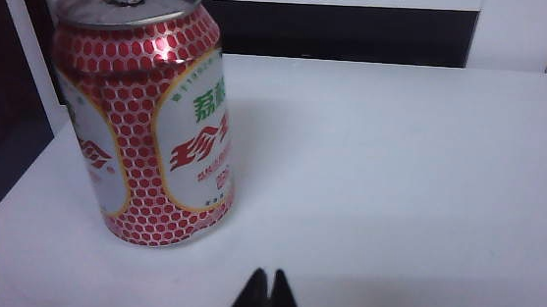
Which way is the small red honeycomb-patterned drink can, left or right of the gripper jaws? left
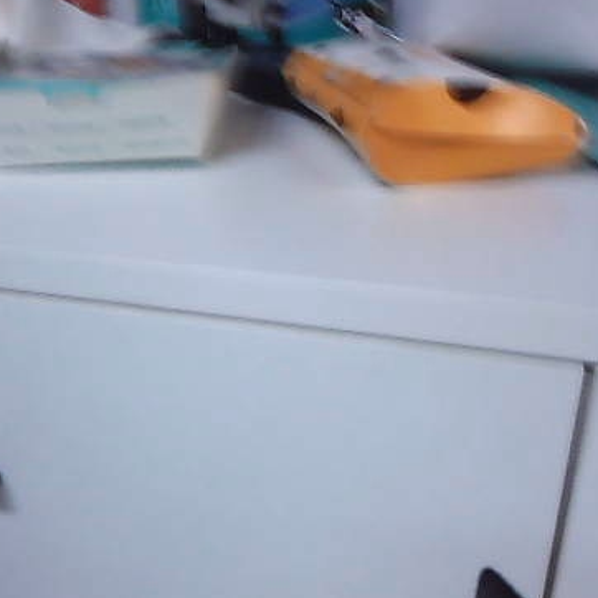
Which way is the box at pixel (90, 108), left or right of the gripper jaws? left
